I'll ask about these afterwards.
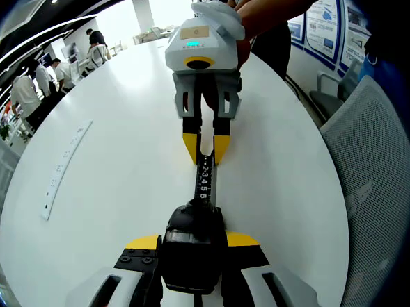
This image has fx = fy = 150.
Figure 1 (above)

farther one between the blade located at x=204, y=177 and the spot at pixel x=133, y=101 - The spot at pixel x=133, y=101
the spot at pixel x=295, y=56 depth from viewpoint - 153 centimetres
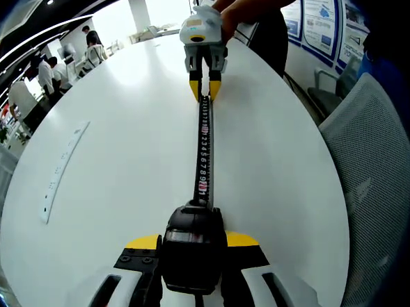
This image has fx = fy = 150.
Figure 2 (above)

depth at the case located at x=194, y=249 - 8 centimetres
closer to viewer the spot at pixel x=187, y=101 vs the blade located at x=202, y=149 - The blade located at x=202, y=149
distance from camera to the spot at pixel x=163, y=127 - 27 centimetres
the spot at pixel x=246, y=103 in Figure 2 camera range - 30 centimetres
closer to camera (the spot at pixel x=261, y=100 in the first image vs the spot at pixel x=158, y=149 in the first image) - The spot at pixel x=158, y=149 in the first image
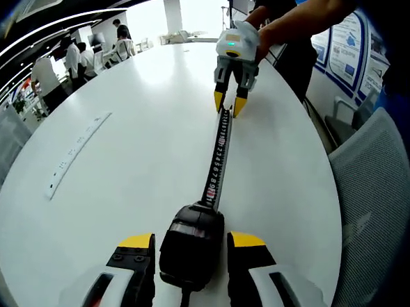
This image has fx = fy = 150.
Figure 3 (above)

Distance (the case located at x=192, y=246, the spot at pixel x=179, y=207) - 10 centimetres
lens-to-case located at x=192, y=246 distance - 9 centimetres
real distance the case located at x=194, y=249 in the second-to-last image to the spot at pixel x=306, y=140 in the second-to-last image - 27 centimetres
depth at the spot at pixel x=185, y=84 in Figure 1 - 18 centimetres
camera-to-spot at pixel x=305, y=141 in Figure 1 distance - 24 centimetres
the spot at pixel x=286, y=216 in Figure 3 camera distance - 18 centimetres
